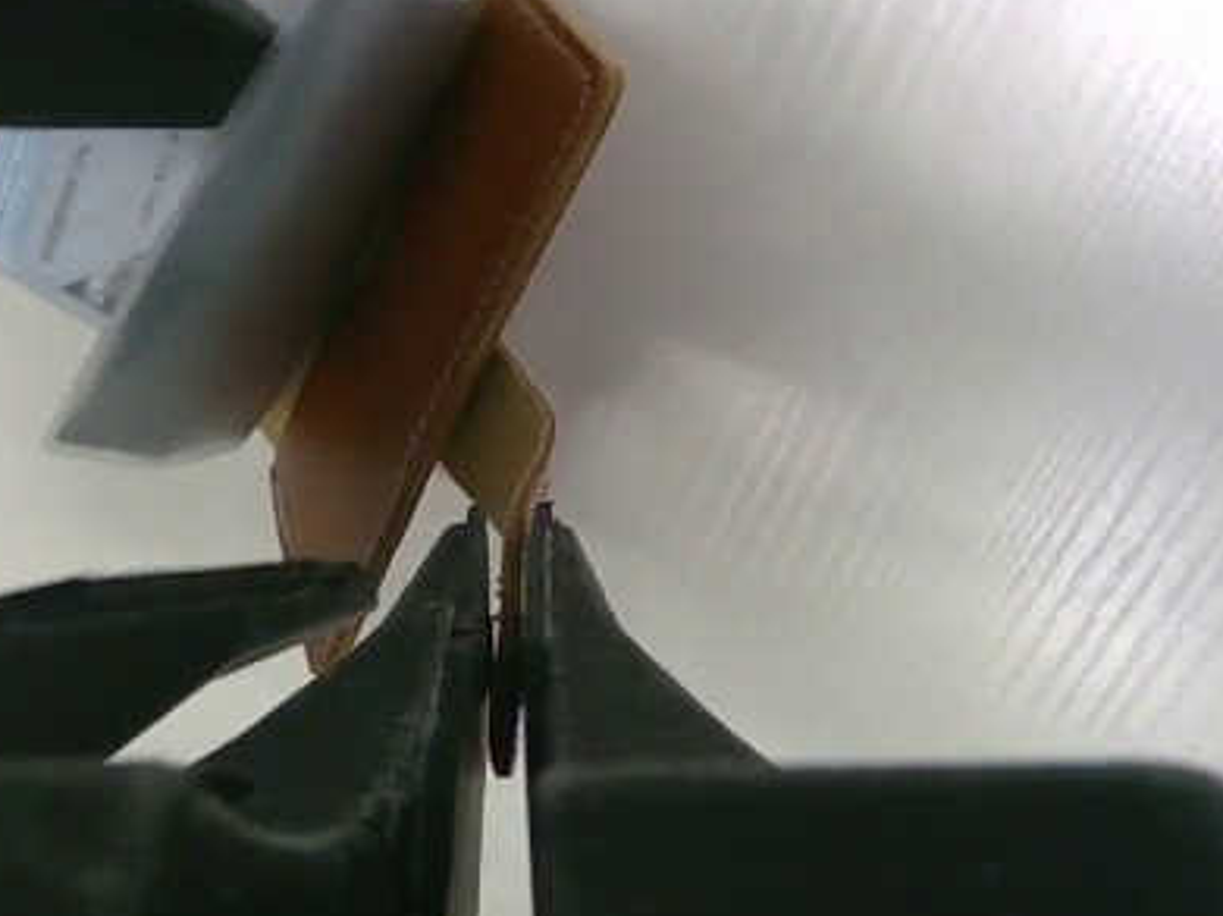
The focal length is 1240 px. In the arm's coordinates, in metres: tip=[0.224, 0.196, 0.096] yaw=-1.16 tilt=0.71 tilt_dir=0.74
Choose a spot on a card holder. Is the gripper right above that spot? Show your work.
Card holder: pixel (412, 387)
Where the gripper would land: (648, 409)
Offset right in the picture ≈ -0.023 m
Offset up in the picture ≈ 0.014 m
Picture right, in the arm's axes = (cos(yaw), sin(yaw)) = (cos(-1.16), sin(-1.16)) = (0.399, -0.917)
Picture up, in the arm's axes = (-sin(yaw), cos(yaw)) = (0.917, 0.399)
Move = offset right * picture right + offset up * picture up = -0.023 * (0.399, -0.917) + 0.014 * (0.917, 0.399) = (0.004, 0.027) m
New position = tip + move = (0.224, 0.196) + (0.004, 0.027) = (0.228, 0.223) m
Length of the move = sqrt(0.004^2 + 0.027^2) = 0.027 m
Lined up (within 0.02 m)? 0.027 >= 0.02, so no
